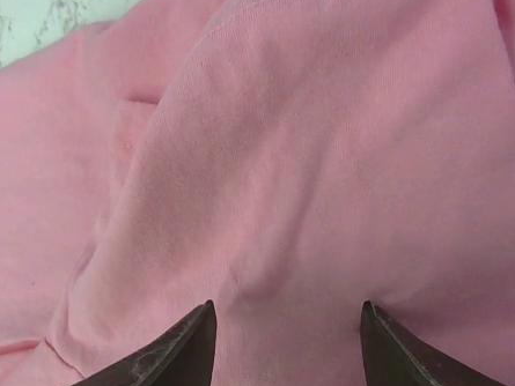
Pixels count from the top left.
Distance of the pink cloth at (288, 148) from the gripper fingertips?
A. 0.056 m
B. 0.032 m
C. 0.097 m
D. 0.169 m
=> A
